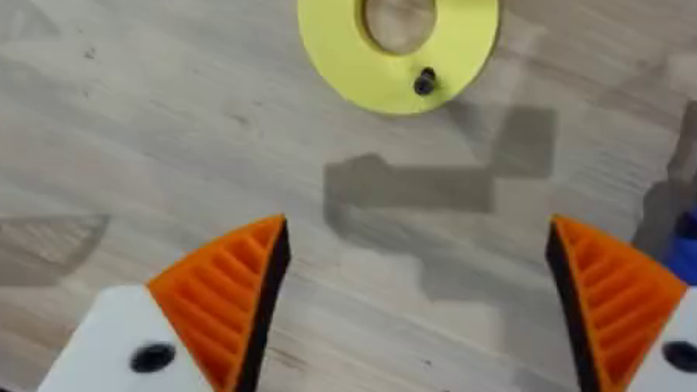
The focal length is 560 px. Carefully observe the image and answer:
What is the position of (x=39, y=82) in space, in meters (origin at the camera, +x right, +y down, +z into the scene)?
(-0.163, -0.060, 0.318)

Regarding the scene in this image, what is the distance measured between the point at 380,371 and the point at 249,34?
198mm

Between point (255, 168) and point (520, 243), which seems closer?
point (520, 243)

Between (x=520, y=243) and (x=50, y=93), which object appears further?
(x=50, y=93)

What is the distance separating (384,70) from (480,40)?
44mm

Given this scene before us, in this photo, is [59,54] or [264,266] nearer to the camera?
[264,266]

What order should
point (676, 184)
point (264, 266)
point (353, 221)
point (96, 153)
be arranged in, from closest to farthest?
point (264, 266) → point (676, 184) → point (353, 221) → point (96, 153)

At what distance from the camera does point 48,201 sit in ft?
1.121

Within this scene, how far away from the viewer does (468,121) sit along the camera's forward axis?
26.9 cm

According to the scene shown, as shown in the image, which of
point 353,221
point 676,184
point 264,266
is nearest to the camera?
point 264,266

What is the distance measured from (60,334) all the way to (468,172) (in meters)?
0.275

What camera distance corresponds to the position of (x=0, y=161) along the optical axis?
34.0 centimetres

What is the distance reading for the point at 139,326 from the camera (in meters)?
0.159

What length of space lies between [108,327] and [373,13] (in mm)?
176

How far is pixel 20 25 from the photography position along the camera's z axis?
30.9 centimetres

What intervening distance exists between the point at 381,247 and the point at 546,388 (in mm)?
122

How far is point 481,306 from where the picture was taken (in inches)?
11.74

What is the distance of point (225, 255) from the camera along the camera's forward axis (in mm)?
186

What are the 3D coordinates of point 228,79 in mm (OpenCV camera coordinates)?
(-59, -59, 291)

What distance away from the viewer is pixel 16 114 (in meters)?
0.328

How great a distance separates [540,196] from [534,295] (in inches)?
2.17

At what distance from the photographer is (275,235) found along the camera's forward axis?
0.192m

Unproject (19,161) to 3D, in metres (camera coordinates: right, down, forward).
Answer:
(-0.184, -0.020, 0.337)
